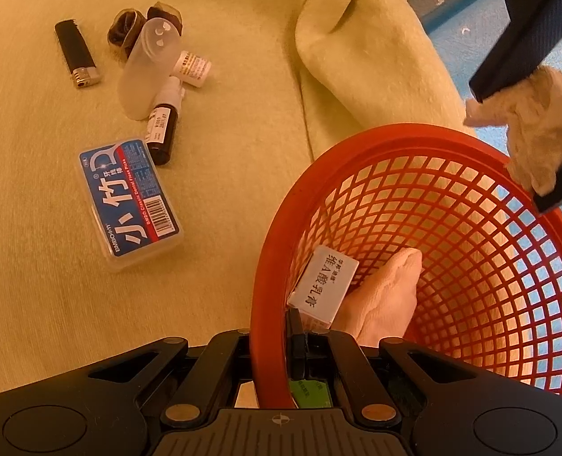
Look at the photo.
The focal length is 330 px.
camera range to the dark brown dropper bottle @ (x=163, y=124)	219 mm
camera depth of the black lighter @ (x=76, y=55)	194 mm
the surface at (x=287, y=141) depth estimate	294 mm
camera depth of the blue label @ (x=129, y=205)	194 mm
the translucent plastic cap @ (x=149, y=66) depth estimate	201 mm
